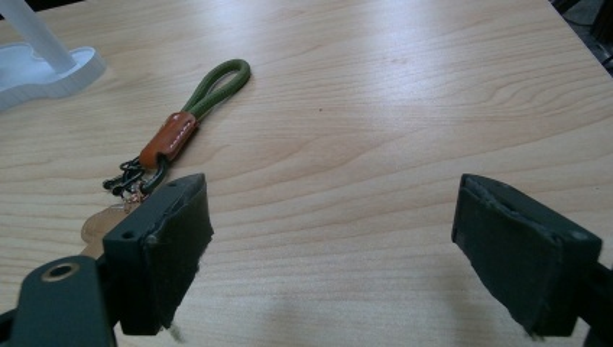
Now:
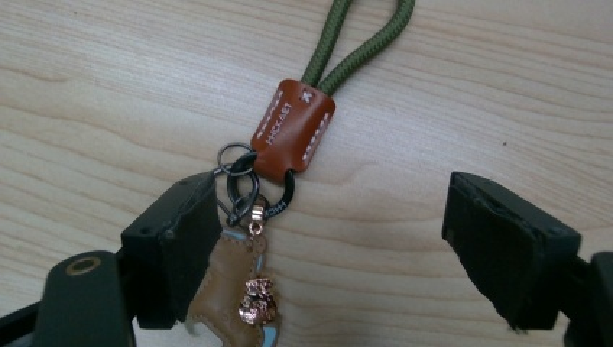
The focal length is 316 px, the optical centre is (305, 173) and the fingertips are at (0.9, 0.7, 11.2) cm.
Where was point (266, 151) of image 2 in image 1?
[146, 150]
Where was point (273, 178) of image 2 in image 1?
[150, 165]
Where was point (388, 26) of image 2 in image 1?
[233, 79]
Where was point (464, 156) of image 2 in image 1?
[292, 124]
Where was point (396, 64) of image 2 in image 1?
[244, 98]
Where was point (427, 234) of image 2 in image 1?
[268, 175]
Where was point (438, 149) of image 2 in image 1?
[272, 126]
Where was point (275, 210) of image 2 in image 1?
[148, 184]
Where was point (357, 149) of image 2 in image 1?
[216, 141]
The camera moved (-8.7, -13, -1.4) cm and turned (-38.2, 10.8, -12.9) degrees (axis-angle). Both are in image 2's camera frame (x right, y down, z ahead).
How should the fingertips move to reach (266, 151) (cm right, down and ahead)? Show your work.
Same point in image 1: (146, 150)
Lens distortion: small
With the camera's turn undone = (146, 150) rotated by (38.2, -10.8, 12.9) degrees = (11, -223)
Shift in y = -223 - 151 = -374 px
Pixels from centre = -223 - 173 = -396 px
Depth = (focal length · move down - pixels from centre · move ahead) / shift = (316 · (-13) - (-396) · (-1.4)) / (-374) = (-4108 - 554.4) / (-374) = -4662.4 / (-374) = 12.5 cm
Right of the camera = (x - centre x) · depth / focal length = (266 - 305) · 12.5 / 316 = -1.5 cm
Down from the camera = (y - centre y) · depth / focal length = (151 - 173) · 12.5 / 316 = -0.9 cm
Offset = (right, down, depth) - fingertips = (-1.5, -0.9, 12.5) - (0.9, 0.7, 11.2) = (-2.4, -1.6, 1.3) cm
Between the fingers? no
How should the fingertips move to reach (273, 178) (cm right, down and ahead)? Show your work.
Same point in image 1: (150, 165)
Lens distortion: small
With the camera's turn undone = (150, 165) rotated by (38.2, -10.8, 12.9) degrees = (25, -185)
Shift in y = -185 - 178 = -363 px
Pixels from centre = -185 - 173 = -358 px
Depth = (focal length · move down - pixels from centre · move ahead) / shift = (316 · (-13) - (-358) · (-1.4)) / (-363) = (-4108 - 501.2) / (-363) = -4609.2 / (-363) = 12.7 cm
Right of the camera = (x - centre x) · depth / focal length = (273 - 305) · 12.7 / 316 = -1.3 cm
Down from the camera = (y - centre y) · depth / focal length = (178 - 173) · 12.7 / 316 = 0.2 cm
Offset = (right, down, depth) - fingertips = (-1.3, 0.2, 12.7) - (0.9, 0.7, 11.2) = (-2.2, -0.5, 1.5) cm
Between the fingers? no
